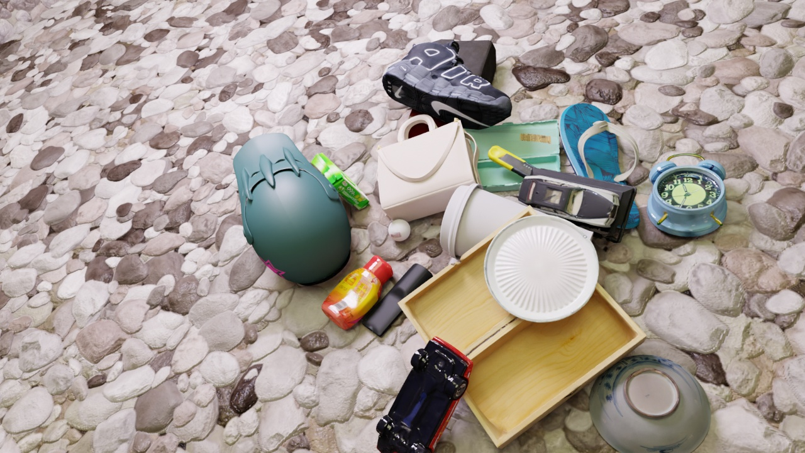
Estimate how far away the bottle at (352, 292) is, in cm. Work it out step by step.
Edges: (386, 261), (331, 321)
Physical span across the view ~ 13.8 cm
Apparent span = sqrt((386 - 331)**2 + (321 - 261)**2) = 81 px
Focal length ~ 580 px
Depth = focal length * physical span / apparent span = 580 * 13.8 / 81 = 98.8 cm
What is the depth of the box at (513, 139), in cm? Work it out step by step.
Edges: (468, 131), (558, 131)
Physical span across the view ~ 16.9 cm
Apparent span = 558 - 468 = 90 px
Depth = focal length * physical span / apparent span = 580 * 16.9 / 90 = 108.9 cm
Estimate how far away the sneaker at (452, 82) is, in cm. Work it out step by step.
Edges: (392, 64), (510, 115)
Physical span across the view ~ 24.5 cm
Apparent span = sqrt((510 - 392)**2 + (115 - 64)**2) = 129 px
Depth = focal length * physical span / apparent span = 580 * 24.5 / 129 = 110.2 cm
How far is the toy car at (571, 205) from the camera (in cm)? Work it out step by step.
Edges: (521, 184), (628, 216)
Physical span across the view ~ 18.1 cm
Apparent span = sqrt((628 - 521)**2 + (216 - 184)**2) = 112 px
Depth = focal length * physical span / apparent span = 580 * 18.1 / 112 = 93.7 cm
